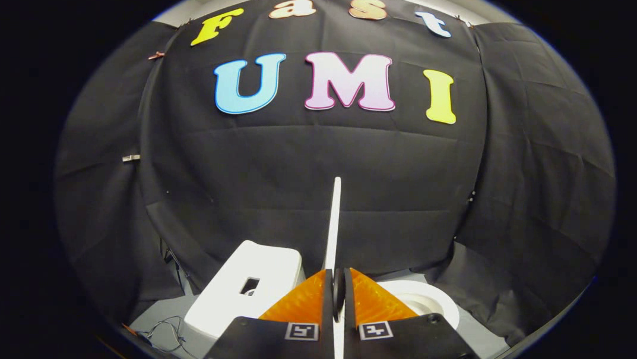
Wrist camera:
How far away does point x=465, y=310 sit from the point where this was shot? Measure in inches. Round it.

22 in, roughly.

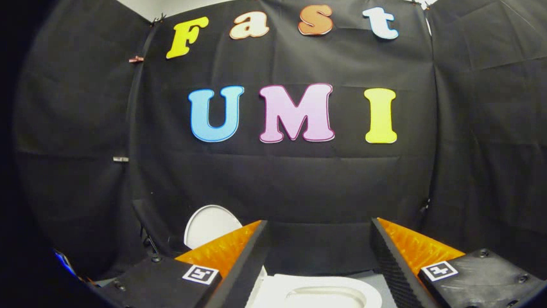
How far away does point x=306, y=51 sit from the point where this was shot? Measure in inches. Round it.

38 in, roughly.

